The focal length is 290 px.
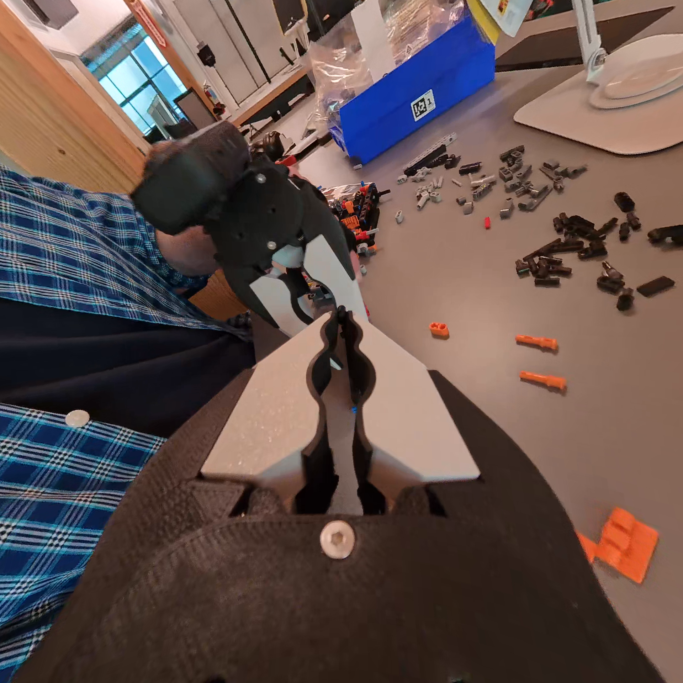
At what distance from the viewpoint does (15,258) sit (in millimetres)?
232

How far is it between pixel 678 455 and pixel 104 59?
697.5cm

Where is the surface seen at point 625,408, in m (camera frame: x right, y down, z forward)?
(0.158, 0.037, 0.159)

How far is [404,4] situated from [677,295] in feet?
1.743

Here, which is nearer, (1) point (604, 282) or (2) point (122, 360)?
(1) point (604, 282)

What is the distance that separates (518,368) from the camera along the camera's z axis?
0.653 feet

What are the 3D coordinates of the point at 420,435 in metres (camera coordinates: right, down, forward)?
(0.020, 0.024, 0.073)

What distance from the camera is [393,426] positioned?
0.075 metres

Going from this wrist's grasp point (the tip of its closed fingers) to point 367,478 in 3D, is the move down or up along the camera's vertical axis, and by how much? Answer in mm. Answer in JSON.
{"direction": "down", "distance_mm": 52}

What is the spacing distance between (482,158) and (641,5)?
1.155 feet

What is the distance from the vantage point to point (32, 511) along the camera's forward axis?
0.535ft

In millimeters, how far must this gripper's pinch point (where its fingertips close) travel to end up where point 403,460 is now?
97

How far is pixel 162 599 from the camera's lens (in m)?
0.043

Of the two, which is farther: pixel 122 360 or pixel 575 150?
pixel 575 150

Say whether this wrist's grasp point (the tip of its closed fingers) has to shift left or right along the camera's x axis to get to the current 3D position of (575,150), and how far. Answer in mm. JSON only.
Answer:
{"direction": "right", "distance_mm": 246}

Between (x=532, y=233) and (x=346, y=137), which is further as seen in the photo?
(x=346, y=137)

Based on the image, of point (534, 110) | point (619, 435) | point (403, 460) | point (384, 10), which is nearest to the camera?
point (403, 460)

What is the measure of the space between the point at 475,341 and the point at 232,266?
198mm

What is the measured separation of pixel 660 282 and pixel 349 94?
614 millimetres

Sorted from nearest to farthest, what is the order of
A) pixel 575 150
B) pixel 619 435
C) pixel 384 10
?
pixel 619 435 → pixel 575 150 → pixel 384 10

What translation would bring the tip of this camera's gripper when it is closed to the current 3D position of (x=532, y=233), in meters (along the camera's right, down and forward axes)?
(0.175, -0.085, 0.112)

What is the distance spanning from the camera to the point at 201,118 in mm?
2333

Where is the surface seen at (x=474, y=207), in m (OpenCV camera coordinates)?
(0.151, -0.153, 0.326)

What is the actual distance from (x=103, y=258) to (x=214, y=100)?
533.6 cm

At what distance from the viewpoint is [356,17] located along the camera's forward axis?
0.419 meters

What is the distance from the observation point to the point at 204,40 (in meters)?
4.746

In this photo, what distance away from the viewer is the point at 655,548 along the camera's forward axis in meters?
0.125
